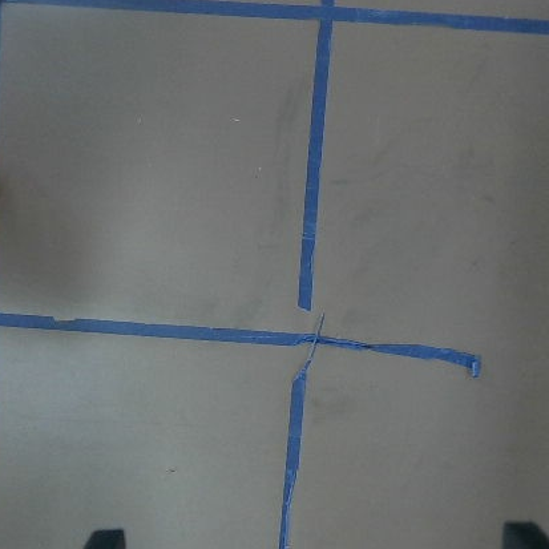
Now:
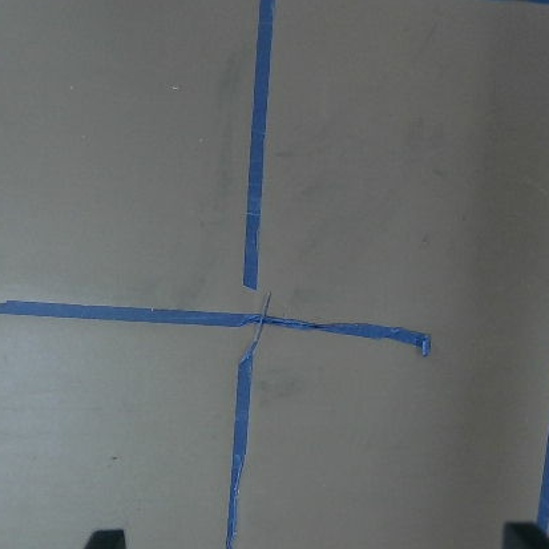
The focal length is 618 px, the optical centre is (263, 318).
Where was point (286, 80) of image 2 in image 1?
[341, 112]
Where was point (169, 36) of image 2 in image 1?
[232, 72]
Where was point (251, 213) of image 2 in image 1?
[307, 237]
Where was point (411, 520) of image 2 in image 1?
[460, 539]
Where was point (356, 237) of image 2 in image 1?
[408, 260]
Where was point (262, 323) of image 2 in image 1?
[316, 343]
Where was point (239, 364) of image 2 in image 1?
[293, 382]
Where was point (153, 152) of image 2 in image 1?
[215, 179]
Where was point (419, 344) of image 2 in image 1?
[469, 366]
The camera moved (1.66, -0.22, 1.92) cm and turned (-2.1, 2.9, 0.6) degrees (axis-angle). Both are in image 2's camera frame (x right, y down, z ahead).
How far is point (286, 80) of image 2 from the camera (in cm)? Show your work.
Match in image 1: (341, 112)
Lens distortion: small
Corrected for the turn = (341, 112) rotated by (2.1, -2.9, -0.6) degrees = (308, 87)
Parallax in x = 308 - 286 = 22 px
Pixels from centre = 308 - 263 = 45 px
Depth = (focal length * move right - pixels from centre * move ahead) / parallax = (618 * 1.66 - 45 * 1.92) / 22 = (1025.88 - 86.4) / 22 = 939.48 / 22 = 42.7 cm
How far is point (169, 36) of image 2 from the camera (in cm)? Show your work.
Match in image 1: (232, 72)
Lens distortion: small
Corrected for the turn = (232, 72) rotated by (2.1, -2.9, -0.6) degrees = (197, 45)
Parallax in x = 197 - 169 = 28 px
Pixels from centre = 197 - 263 = -66 px
Depth = (focal length * move right - pixels from centre * move ahead) / parallax = (618 * 1.66 - (-66) * 1.92) / 28 = (1025.88 - (-126.72)) / 28 = 1152.6 / 28 = 41.2 cm
